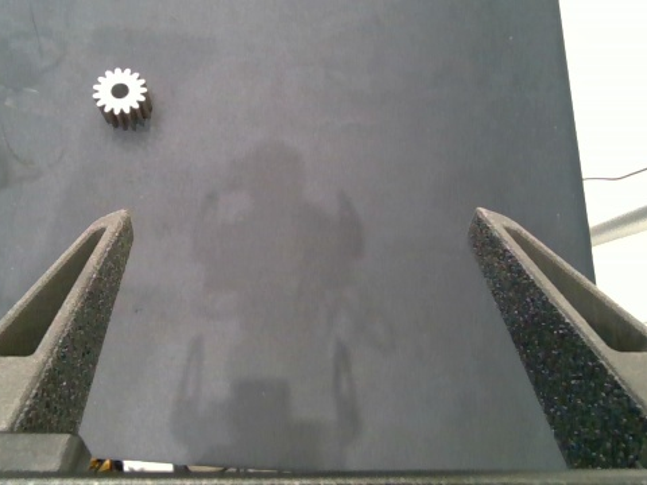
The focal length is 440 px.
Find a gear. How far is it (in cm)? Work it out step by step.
Location: (121, 94)
Edges: (105, 73), (140, 121)
Apparent size = sqrt((140 - 105)^2 + (121 - 73)^2) = 59 px
Real size: about 4.5 cm
Depth = focal length * real size / apparent size = 440 * 4.5 / 59 = 33.6 cm
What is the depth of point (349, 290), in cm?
34.4
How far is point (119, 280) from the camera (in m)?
0.12
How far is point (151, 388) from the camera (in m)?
0.32
